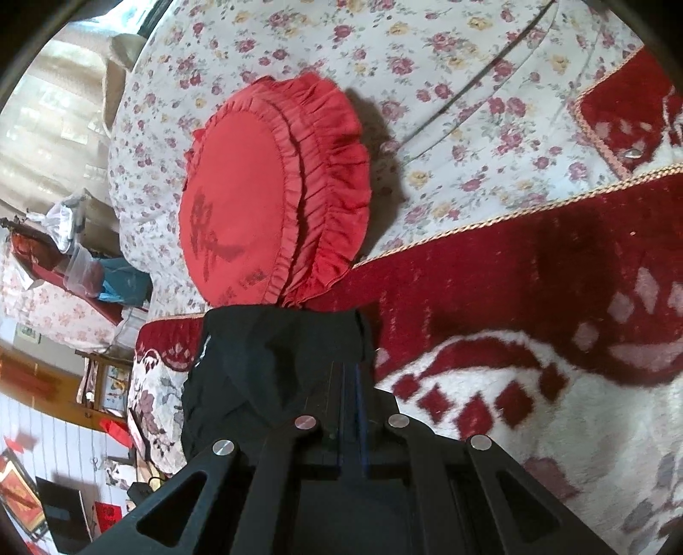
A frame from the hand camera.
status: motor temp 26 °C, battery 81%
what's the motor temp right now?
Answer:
26 °c
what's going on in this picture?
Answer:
a black gripper is pointed at a sofa with a floral cover, a dark red and white patterned throw, a round red ruffled cushion and a black cloth, with a cluttered room off to the left.
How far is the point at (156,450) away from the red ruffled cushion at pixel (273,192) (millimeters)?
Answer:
roughly 697 mm
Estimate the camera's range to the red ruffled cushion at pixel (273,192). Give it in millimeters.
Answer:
roughly 258 mm
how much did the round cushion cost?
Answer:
there's no way to tell its price from the photo.
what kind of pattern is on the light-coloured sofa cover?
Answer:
it has a print of small flowers in reddish-pink and yellowish tones.
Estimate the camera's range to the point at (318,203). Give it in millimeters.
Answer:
roughly 260 mm
